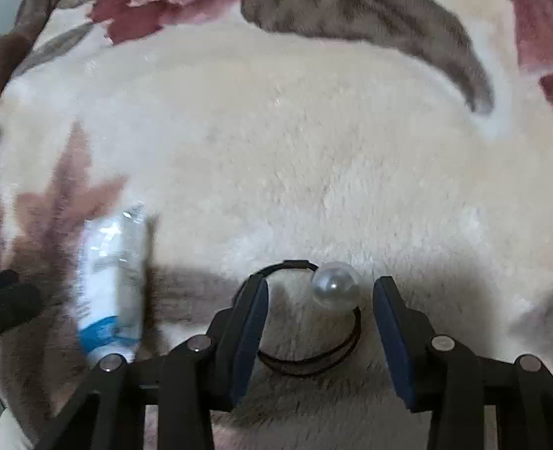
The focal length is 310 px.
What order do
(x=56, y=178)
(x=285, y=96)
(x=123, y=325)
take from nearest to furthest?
(x=123, y=325), (x=285, y=96), (x=56, y=178)

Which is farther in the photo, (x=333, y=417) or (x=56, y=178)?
(x=56, y=178)

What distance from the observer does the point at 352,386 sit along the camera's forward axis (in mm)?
118

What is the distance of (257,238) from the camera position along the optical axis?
5.94 inches

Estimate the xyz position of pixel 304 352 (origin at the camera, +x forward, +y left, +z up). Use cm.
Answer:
(13.0, -1.1, -5.8)

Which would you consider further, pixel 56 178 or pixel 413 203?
pixel 56 178

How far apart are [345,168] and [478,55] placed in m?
0.136

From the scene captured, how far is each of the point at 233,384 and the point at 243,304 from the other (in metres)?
0.033

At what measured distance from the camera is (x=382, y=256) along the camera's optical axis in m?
0.129

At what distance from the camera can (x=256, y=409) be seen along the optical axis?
5.03 inches

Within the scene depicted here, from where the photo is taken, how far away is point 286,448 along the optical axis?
115mm

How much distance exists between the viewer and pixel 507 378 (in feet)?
0.172

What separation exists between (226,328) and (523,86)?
0.217 meters

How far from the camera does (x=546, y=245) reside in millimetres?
98

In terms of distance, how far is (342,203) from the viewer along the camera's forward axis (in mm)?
141

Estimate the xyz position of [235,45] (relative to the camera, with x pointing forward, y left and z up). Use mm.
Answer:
(226, 39, 150)

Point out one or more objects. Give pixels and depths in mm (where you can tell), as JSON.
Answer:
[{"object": "packet", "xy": [111, 279], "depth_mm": 143}, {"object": "pearl bead", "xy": [335, 285], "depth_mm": 122}, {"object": "black hair tie", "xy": [309, 334]}, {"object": "blanket", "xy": [322, 145], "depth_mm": 151}]

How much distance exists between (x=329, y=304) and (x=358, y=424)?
5.7 cm
